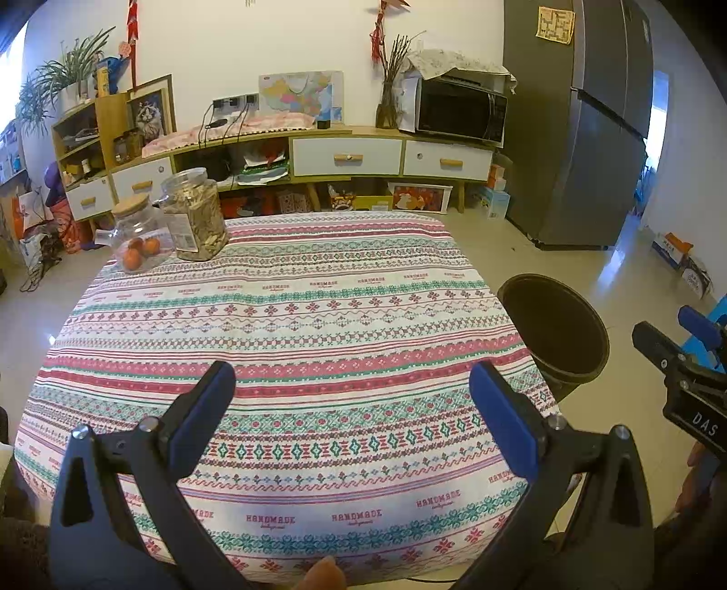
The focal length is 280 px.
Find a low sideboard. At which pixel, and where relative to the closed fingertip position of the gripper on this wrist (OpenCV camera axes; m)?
(346,157), offset (-0.022, -0.571, 0.953)

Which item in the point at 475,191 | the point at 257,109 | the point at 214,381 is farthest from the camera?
the point at 475,191

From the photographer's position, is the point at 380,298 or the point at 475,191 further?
the point at 475,191

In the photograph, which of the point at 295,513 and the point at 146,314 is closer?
the point at 295,513

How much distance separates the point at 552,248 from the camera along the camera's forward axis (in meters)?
1.165

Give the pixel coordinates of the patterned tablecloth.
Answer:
(282, 327)

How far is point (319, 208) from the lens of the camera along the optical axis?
1251mm

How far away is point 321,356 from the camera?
0.303 metres

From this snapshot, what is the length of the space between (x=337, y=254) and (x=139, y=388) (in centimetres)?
35.6

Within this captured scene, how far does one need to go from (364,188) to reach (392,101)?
0.475 m

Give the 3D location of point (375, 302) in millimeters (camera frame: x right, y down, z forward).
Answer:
(33, 23, 372)

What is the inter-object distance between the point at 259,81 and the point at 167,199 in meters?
1.055

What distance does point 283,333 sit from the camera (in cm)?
32.7

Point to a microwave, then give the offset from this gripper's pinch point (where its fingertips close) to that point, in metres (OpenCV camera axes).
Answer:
[459, 111], offset (0.459, -0.771, 0.825)

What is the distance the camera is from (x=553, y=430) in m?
0.059

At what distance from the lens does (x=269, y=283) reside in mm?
397

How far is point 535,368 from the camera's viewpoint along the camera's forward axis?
11.18 inches

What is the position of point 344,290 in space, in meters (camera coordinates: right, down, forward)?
(-0.010, 0.006, 0.391)

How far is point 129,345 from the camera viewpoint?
28.4 centimetres

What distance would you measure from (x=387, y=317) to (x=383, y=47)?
4.311ft

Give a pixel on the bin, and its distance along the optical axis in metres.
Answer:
[557, 327], 0.488 metres
